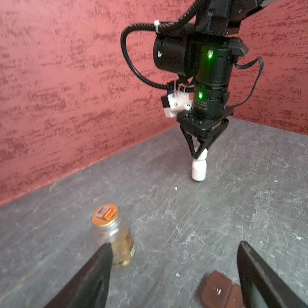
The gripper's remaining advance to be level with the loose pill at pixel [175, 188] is 28.0 centimeters.
